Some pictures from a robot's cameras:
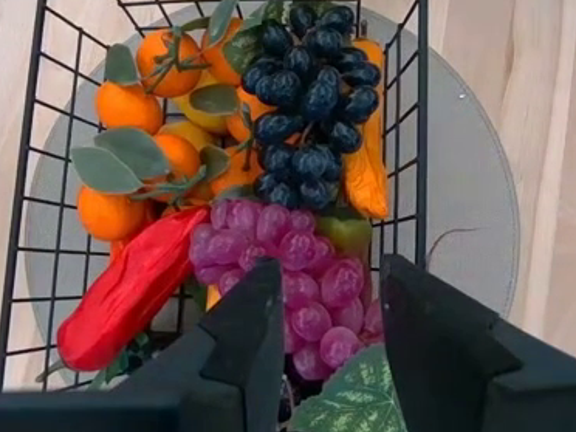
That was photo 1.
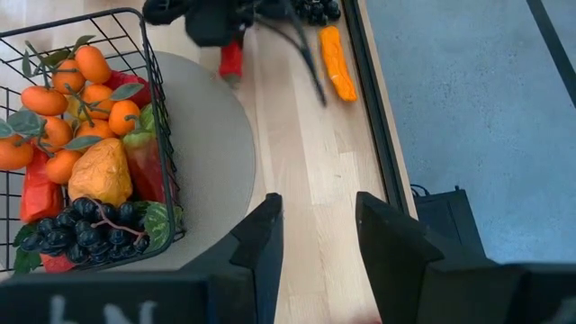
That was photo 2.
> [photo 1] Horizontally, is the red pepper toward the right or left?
Left.
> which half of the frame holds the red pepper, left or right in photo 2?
Left.
